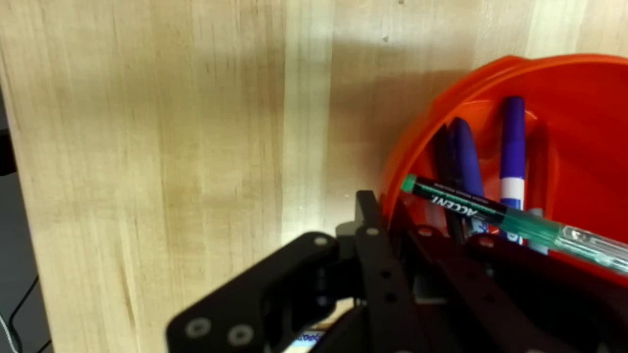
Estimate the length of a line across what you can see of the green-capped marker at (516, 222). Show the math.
Actual size ≈ 1.1 cm
Endpoints: (513, 233), (521, 210)
Apparent size = sqrt((521 - 513)^2 + (233 - 210)^2) = 24 px
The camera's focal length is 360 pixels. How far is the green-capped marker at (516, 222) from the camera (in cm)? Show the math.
Depth = focal length * actual size / apparent size = 360 * 1.1 / 24 = 16.5 cm
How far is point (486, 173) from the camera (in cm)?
19.3
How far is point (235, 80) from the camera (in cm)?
21.3
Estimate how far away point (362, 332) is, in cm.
8.4
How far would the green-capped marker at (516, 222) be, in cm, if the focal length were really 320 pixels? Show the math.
Depth = focal length * actual size / apparent size = 320 * 1.1 / 24 = 14.7 cm
